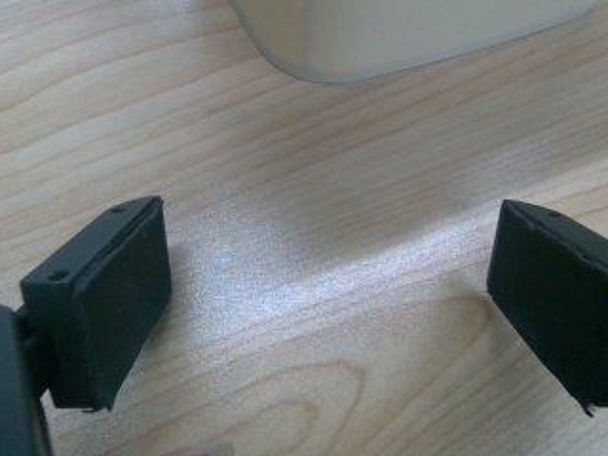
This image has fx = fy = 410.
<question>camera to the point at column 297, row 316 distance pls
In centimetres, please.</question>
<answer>approx. 11.0 centimetres</answer>
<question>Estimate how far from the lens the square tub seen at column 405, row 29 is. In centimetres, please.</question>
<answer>approx. 13.3 centimetres</answer>
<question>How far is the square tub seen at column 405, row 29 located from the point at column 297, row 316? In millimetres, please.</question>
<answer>approx. 98 millimetres</answer>
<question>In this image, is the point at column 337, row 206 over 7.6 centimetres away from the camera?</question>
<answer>yes</answer>
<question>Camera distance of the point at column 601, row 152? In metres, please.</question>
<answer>approx. 0.139 metres</answer>
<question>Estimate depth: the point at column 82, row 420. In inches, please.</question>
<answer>approx. 3.8 inches</answer>
